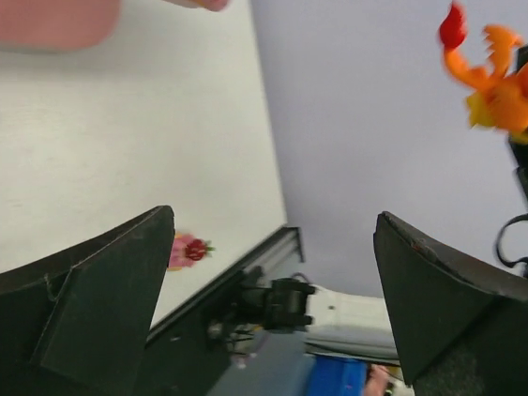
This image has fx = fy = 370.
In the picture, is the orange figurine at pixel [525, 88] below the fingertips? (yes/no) no
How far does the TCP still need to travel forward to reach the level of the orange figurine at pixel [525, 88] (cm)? 9.9 cm
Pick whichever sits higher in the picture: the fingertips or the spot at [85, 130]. the spot at [85, 130]
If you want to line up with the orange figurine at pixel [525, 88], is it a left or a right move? right
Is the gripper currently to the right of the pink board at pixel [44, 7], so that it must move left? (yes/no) yes
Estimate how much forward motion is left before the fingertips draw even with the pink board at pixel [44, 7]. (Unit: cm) 26.9 cm
